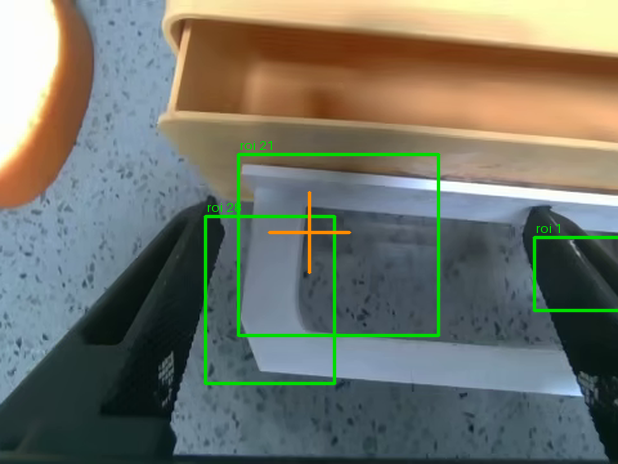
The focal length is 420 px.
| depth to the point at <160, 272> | 9.4 cm. |
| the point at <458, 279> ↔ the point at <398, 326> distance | 3.0 cm. |
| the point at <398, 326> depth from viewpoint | 15.7 cm. |
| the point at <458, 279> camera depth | 16.0 cm. |
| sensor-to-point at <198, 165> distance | 12.5 cm. |
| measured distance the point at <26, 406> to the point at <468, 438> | 13.8 cm. |
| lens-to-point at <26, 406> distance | 6.9 cm. |
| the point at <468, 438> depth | 14.8 cm. |
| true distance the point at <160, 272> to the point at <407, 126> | 6.4 cm. |
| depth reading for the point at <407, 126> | 9.5 cm. |
